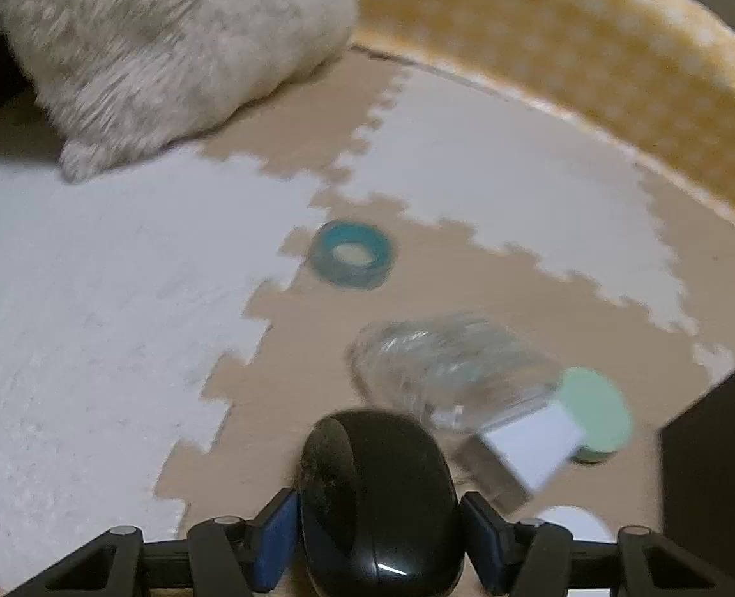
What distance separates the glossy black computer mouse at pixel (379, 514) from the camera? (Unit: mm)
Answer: 122 millimeters.
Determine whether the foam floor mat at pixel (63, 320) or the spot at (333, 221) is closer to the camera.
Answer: The foam floor mat at pixel (63, 320).
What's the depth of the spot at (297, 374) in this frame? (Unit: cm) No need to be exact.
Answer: 21 centimeters.
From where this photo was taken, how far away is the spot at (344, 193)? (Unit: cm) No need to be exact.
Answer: 30 centimeters.
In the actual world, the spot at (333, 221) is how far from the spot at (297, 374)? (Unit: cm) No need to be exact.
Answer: 9 centimeters.
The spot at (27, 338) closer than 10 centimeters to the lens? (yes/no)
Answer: No.
